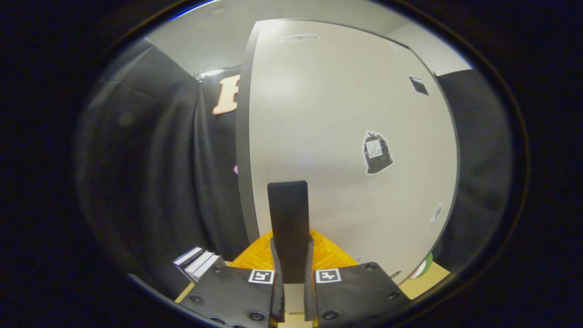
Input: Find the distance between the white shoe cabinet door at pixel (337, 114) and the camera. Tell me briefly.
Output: I'd estimate 142 mm.
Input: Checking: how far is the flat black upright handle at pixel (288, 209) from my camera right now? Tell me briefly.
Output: Estimated at 109 mm.
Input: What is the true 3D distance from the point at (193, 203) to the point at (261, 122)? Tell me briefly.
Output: Looks like 803 mm.
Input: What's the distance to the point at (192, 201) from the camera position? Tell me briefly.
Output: The depth is 668 mm.
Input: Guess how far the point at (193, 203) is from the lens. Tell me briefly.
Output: That's 673 mm.
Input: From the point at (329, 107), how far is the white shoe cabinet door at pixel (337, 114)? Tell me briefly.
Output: Approximately 12 mm.
